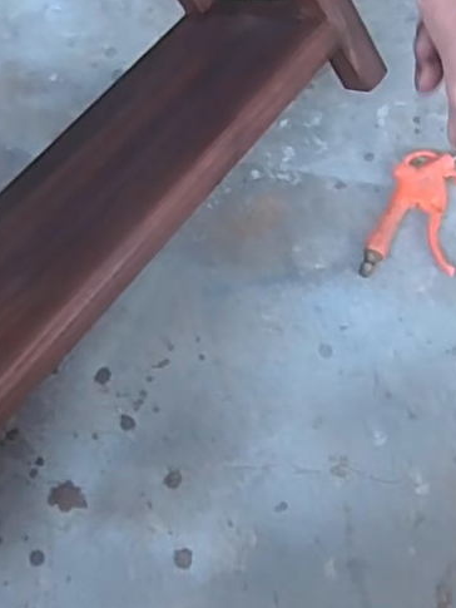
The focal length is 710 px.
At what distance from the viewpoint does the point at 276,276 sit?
69.5 cm

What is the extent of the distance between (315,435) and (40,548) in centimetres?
24.8

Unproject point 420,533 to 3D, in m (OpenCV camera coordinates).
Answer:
(0.160, 0.188, 0.593)

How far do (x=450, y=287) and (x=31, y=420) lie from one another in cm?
40.8

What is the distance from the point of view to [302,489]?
62.1cm

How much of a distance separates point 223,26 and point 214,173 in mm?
205

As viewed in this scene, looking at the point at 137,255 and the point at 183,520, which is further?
the point at 183,520

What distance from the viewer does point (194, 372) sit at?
26.42 inches

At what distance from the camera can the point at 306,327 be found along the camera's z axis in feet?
2.20

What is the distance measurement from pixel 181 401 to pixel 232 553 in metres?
0.14

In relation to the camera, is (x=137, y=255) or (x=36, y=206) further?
(x=36, y=206)

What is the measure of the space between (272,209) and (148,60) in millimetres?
195

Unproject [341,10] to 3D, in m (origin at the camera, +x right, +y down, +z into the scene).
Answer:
(0.099, -0.257, 0.591)

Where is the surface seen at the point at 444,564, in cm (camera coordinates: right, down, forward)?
(17.7, 21.0, 58.2)

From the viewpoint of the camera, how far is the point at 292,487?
0.62 metres

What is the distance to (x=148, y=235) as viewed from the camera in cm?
53.2

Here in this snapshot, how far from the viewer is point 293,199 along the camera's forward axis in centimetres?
72.4

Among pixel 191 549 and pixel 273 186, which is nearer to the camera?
pixel 191 549

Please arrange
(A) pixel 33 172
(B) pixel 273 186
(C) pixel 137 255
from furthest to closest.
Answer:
1. (B) pixel 273 186
2. (A) pixel 33 172
3. (C) pixel 137 255

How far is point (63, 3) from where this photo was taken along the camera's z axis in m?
0.85

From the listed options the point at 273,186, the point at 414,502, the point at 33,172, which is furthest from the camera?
the point at 273,186

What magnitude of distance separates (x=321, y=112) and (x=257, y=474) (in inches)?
15.24

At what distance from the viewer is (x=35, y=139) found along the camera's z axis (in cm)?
78.2
